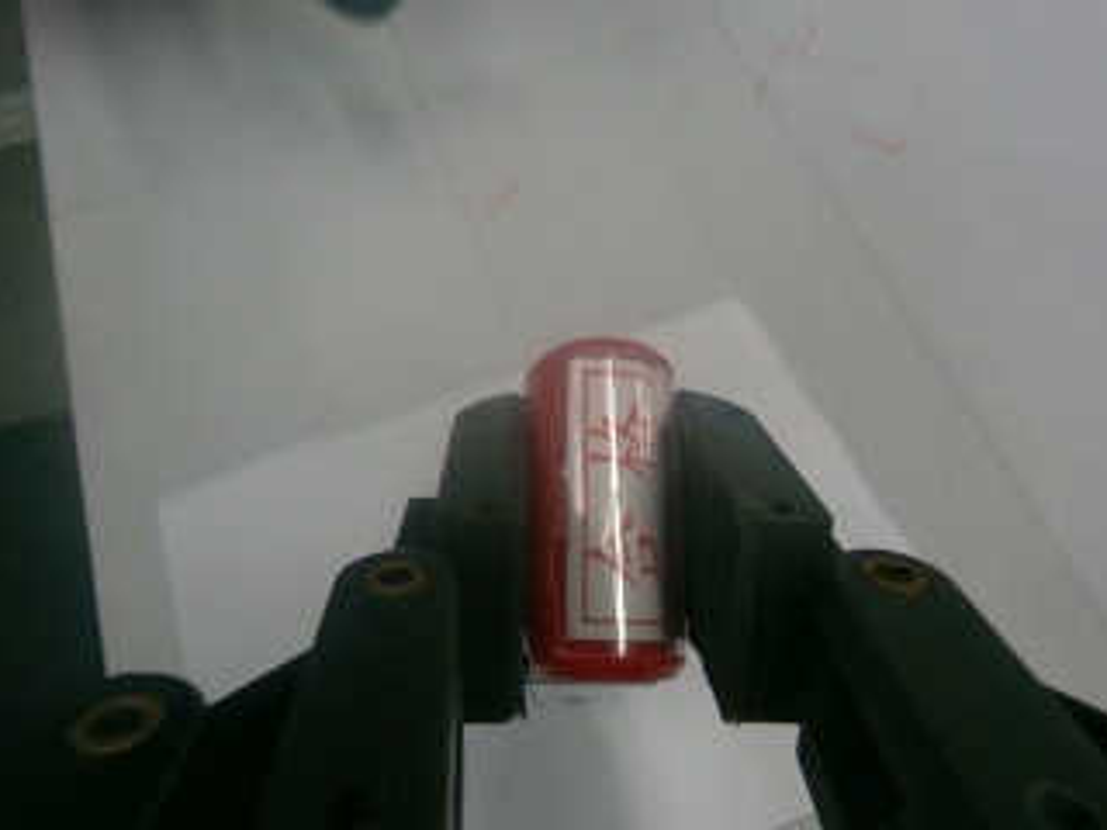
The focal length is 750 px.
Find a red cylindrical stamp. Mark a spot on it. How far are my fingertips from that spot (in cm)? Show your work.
Where the fingertips would meet: pixel (591, 457), depth ≈ 11.2 cm
Red cylindrical stamp: pixel (607, 613), depth ≈ 8.5 cm
Ahead = object depth - fingertip depth = 8.5 - 11.2 = -2.7 cm
Right of the fingertips ≈ 0.0 cm
Down from the fingertips ≈ 1.6 cm
Total distance = sqrt(ahead^2 + right^2 + down^2) = sqrt((-2.7)^2 + 0.0^2 + 1.6^2) = 3.1 cm
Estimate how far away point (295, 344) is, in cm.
18.5
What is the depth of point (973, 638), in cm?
6.1
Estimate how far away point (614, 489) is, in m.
0.090
